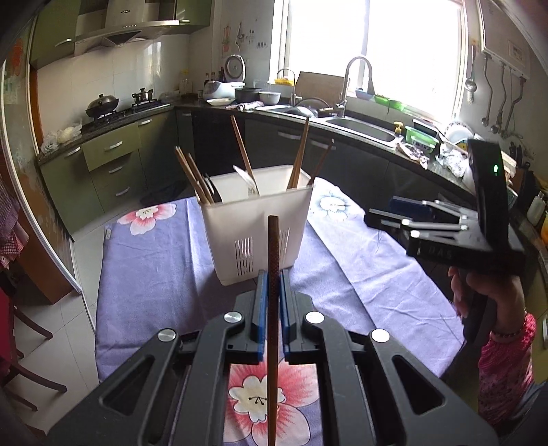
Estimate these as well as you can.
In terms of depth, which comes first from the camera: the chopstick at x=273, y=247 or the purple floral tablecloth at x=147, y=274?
The chopstick.
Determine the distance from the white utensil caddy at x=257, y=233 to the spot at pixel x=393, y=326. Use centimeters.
25.8 cm.
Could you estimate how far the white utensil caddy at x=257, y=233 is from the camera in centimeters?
26.7 cm.
